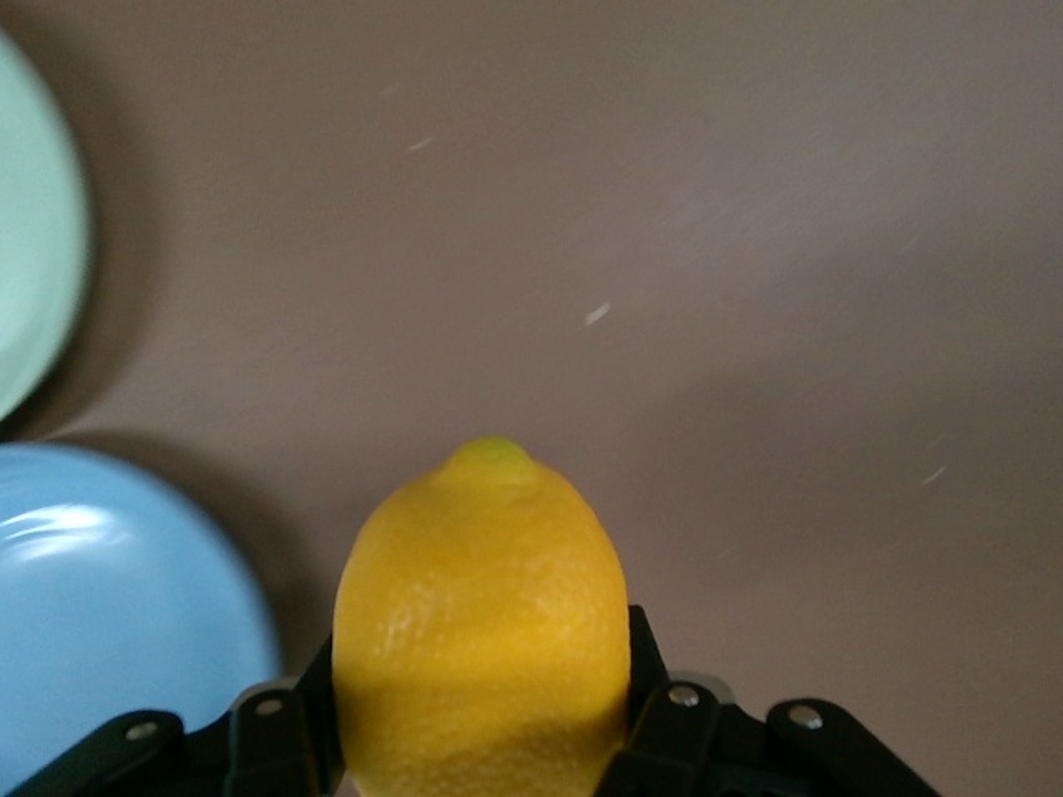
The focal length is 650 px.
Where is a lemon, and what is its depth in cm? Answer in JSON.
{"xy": [482, 655], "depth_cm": 10.9}
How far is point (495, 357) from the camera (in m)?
0.275
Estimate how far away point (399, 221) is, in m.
0.271
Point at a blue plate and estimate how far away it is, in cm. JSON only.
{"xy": [130, 606], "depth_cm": 27.3}
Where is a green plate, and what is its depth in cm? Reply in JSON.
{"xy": [42, 183], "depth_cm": 25.8}
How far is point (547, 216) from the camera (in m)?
0.270
